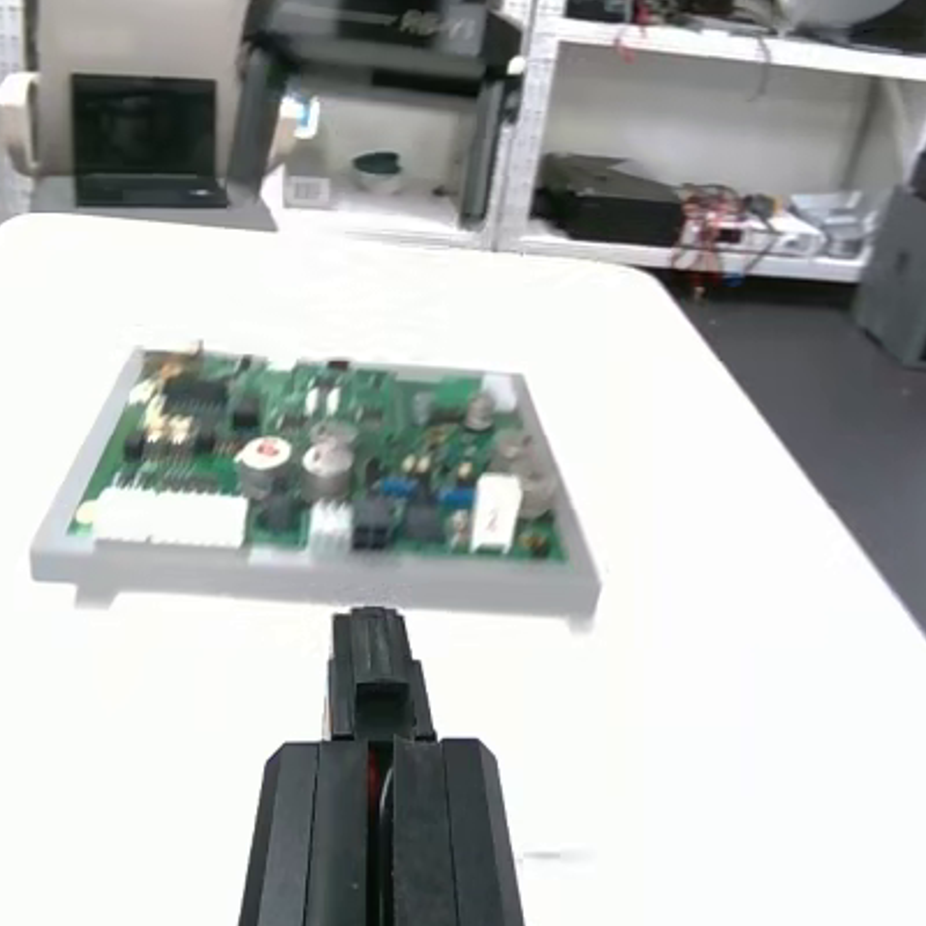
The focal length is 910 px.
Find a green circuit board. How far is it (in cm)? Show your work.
Pixel: (422, 461)
Opposite edges: (108, 441), (503, 466)
Span in pixels = √((503 − 108)² + (466 − 441)²) = 396 px
Physical span ≈ 15.8 cm
Depth = focal length × physical span / span in pixels = 910 × 15.8 / 396 = 36.3 cm
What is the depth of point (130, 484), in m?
0.334
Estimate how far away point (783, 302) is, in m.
3.121
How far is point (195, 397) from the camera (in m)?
0.393
